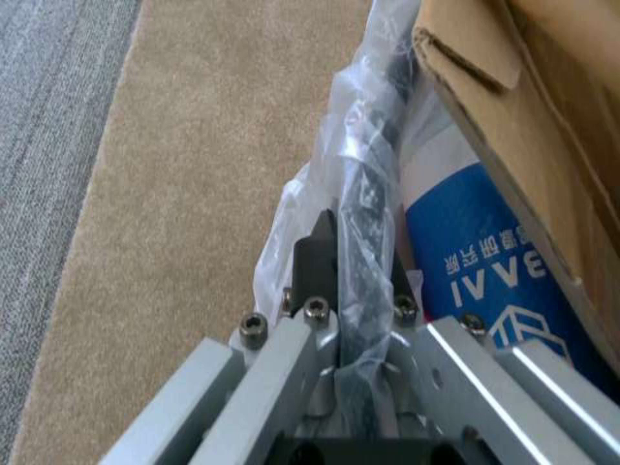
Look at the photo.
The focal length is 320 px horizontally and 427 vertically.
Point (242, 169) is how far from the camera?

about 0.484 m

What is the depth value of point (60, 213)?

about 0.422 m

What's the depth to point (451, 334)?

about 0.086 m

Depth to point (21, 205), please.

about 0.419 m

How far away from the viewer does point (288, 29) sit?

about 0.636 m

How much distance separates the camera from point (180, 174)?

about 0.467 m

